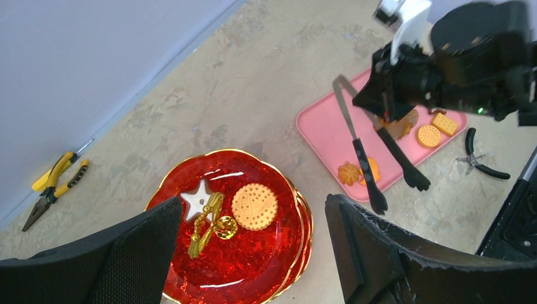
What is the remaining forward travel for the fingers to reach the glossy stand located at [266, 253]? Around 3 cm
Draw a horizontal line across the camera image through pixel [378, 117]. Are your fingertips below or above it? Below
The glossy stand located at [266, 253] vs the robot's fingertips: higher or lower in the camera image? Lower
